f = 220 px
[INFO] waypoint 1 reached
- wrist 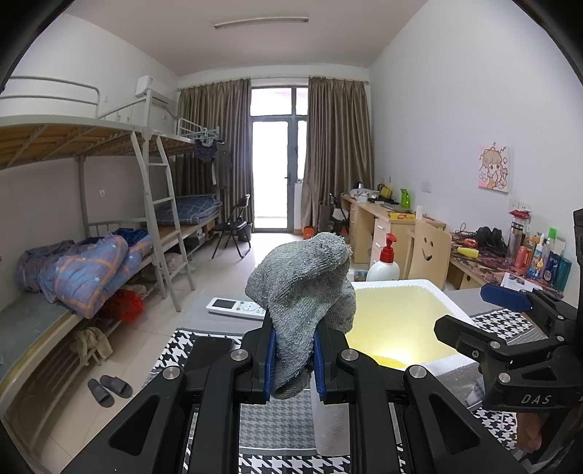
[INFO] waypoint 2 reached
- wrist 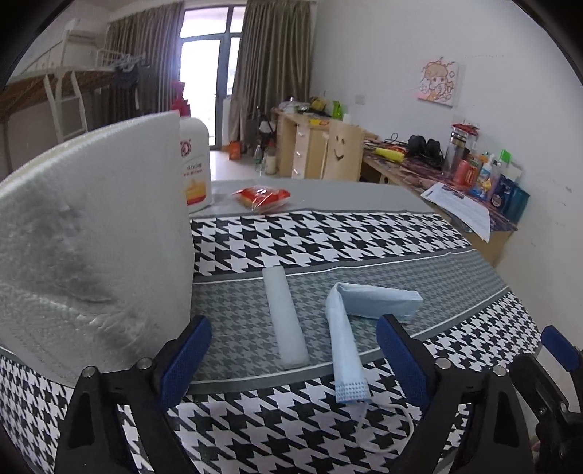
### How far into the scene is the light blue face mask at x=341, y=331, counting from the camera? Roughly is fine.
142 mm

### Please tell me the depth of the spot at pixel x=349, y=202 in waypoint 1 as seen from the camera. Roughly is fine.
3046 mm

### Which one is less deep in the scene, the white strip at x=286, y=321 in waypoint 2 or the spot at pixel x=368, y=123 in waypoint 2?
the white strip at x=286, y=321 in waypoint 2

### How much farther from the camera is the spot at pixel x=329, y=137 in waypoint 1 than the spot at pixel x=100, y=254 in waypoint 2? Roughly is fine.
3169 mm

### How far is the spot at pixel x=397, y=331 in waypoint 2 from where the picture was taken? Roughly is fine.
91 mm

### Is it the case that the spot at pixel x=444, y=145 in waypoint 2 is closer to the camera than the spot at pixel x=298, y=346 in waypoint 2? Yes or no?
no

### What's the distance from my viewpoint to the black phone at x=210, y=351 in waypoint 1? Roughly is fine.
357 mm

